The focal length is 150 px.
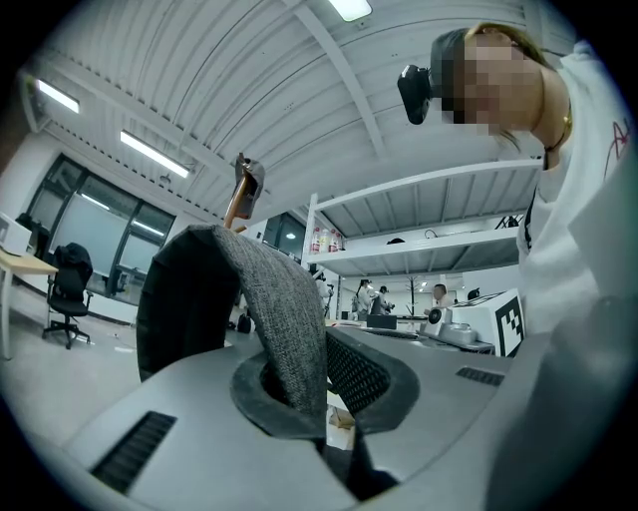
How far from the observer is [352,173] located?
1880mm

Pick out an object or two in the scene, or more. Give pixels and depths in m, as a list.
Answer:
- grey felt bag [268, 299]: 0.066 m

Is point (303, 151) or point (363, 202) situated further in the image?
point (303, 151)

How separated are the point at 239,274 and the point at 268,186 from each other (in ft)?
8.811

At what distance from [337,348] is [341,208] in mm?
1134

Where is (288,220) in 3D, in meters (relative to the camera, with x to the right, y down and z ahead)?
(-1.198, -1.419, 5.959)

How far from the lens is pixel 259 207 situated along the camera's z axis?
2.755m

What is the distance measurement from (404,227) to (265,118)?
73.38 inches

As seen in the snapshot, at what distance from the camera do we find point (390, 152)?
4.972 ft

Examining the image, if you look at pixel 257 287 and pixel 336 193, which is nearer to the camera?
pixel 257 287

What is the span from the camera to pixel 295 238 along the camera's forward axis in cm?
612.3

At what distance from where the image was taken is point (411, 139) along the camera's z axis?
4.247ft

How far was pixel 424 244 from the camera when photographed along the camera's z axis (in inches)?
24.67

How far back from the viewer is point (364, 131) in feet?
4.449

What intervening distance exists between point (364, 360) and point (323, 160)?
217.5 centimetres

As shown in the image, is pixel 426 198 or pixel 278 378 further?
pixel 426 198

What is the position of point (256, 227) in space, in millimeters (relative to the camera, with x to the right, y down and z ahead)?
(-1892, -862, 4412)

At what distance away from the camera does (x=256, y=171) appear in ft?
1.846
